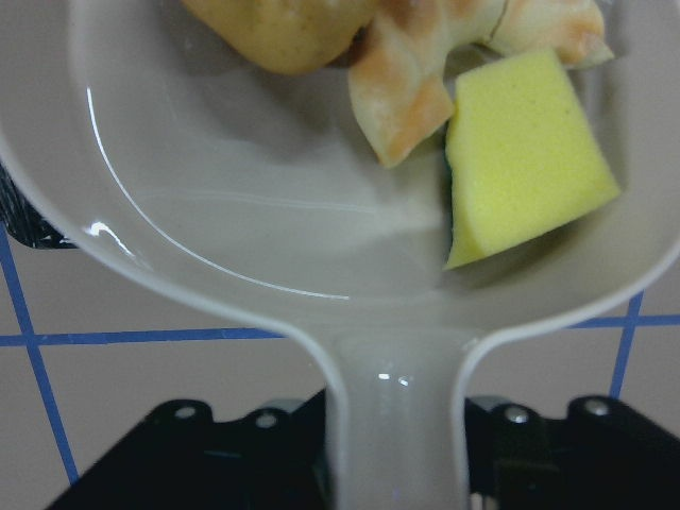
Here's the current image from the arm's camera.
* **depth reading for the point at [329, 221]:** 19.3cm
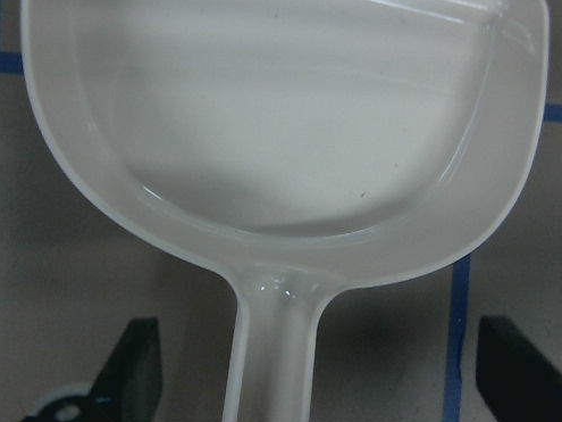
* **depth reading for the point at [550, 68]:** 29.1cm
